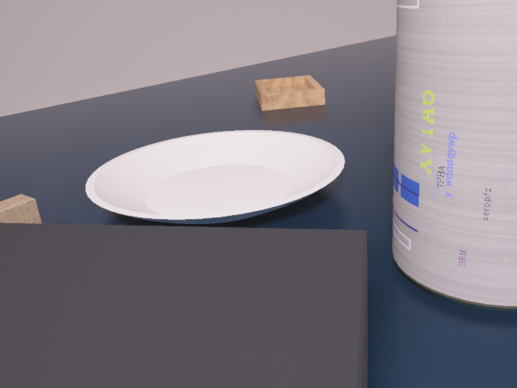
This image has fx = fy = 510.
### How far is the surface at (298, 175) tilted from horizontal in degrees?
27

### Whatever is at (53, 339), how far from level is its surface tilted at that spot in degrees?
0

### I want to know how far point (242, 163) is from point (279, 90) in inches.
9

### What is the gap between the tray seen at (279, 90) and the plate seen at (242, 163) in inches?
5

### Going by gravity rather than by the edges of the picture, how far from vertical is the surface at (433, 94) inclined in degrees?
0

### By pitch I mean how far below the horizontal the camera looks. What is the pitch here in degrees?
22

